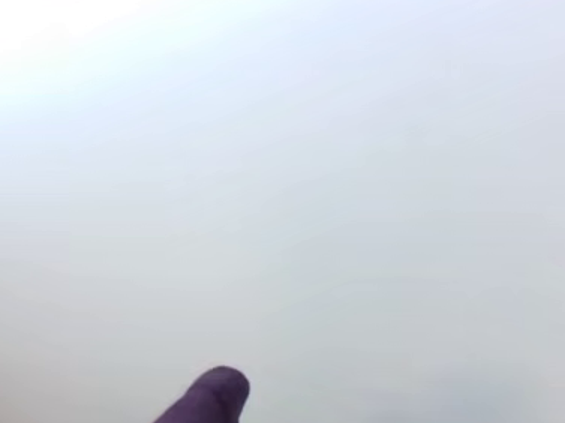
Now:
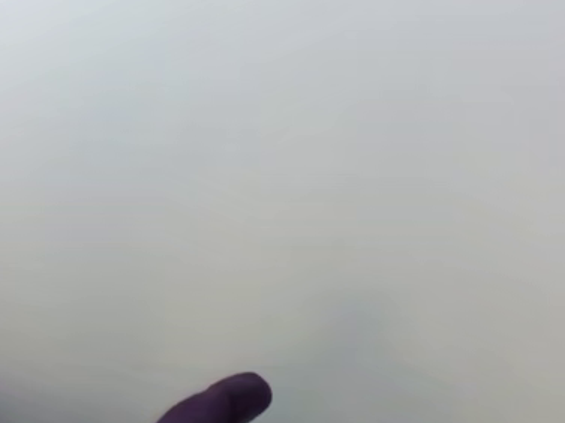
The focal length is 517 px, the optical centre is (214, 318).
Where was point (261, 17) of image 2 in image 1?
[485, 119]
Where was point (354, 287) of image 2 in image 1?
out of view
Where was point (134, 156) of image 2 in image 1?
[346, 279]
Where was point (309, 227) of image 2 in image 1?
[539, 357]
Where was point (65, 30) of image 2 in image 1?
[257, 131]
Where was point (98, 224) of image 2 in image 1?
[301, 352]
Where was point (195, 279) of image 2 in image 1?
[411, 415]
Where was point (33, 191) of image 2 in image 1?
[224, 312]
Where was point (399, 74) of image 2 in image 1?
out of view
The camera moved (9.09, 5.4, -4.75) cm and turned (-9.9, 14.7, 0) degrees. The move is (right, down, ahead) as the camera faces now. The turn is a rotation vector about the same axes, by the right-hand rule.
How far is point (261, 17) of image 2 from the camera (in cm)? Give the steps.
In image 1: (485, 119)
Lens distortion: too large to triangulate
Depth ≈ 44.2 cm
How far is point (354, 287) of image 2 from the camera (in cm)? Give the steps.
In image 1: out of view, so can't triangulate
Depth ≈ 53.7 cm
